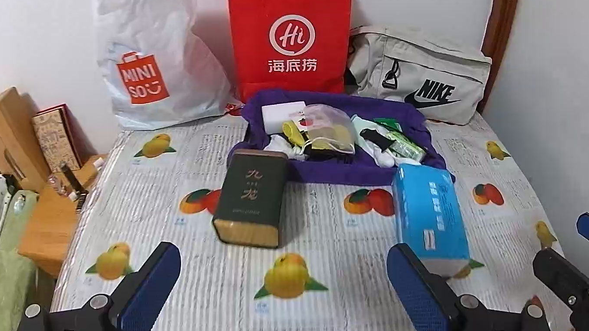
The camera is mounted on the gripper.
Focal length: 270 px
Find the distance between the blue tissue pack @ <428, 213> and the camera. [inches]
12.0 inches.
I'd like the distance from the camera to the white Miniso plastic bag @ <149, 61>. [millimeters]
Roughly 374 millimeters from the viewpoint.
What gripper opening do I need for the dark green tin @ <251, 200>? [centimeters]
7.6 centimeters
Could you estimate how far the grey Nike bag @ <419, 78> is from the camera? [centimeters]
The depth is 48.0 centimeters.
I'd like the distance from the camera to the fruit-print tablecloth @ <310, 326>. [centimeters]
Around 26.7 centimeters.
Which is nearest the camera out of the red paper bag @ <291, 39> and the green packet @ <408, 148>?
The green packet, I think.
